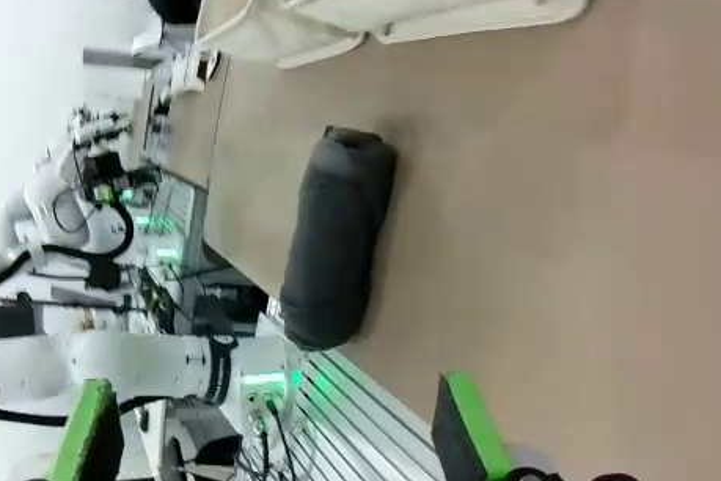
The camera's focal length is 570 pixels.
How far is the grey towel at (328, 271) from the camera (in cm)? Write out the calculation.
Actual size: about 20.7 cm
Edges: (312, 349), (359, 131)
Size in the image = sqrt((359 - 312)^2 + (349 - 131)^2) = 223 px
Depth = focal length * actual size / size in the image = 570 * 20.7 / 223 = 52.9 cm
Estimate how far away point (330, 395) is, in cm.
88.1
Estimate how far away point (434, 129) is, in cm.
47.2
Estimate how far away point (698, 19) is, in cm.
23.7
